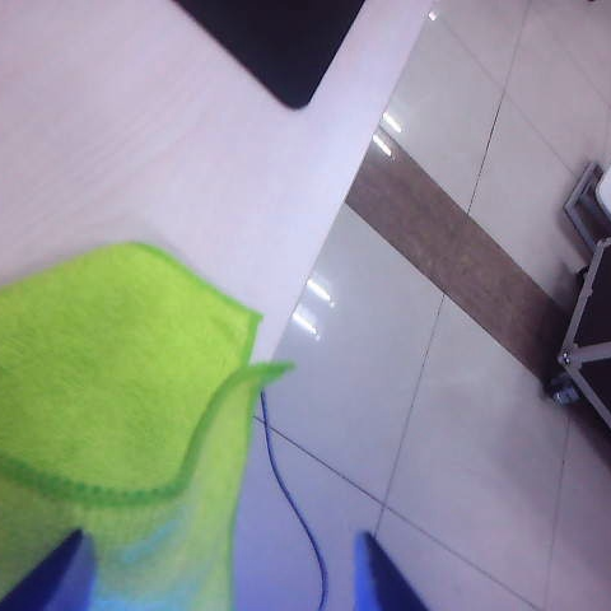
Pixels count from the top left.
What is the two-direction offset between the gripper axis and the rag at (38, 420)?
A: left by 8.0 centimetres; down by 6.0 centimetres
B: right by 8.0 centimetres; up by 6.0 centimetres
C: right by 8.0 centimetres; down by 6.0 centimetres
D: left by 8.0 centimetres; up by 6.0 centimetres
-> A
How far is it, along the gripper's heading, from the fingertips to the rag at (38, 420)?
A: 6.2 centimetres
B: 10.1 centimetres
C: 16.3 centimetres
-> B
